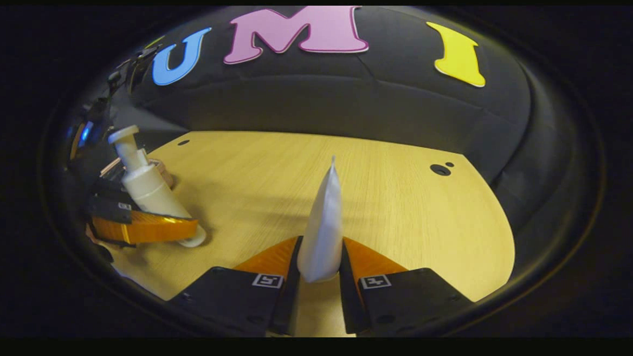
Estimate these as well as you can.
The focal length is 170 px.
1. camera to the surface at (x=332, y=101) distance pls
roughly 375 mm
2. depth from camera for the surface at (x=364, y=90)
roughly 327 mm
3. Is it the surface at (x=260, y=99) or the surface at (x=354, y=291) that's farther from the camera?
the surface at (x=260, y=99)
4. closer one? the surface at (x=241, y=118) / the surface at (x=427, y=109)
the surface at (x=427, y=109)
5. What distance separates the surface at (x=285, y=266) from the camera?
roughly 89 mm
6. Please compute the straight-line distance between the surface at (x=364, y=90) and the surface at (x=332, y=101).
roughly 89 mm
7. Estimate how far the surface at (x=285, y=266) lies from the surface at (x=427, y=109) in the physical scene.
roughly 462 mm
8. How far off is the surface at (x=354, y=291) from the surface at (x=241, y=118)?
roughly 573 mm
